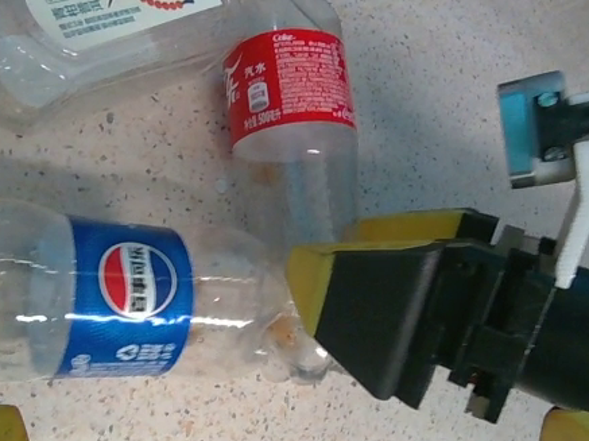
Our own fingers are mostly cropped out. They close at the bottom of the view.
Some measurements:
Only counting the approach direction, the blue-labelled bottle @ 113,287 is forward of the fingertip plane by 74 mm.
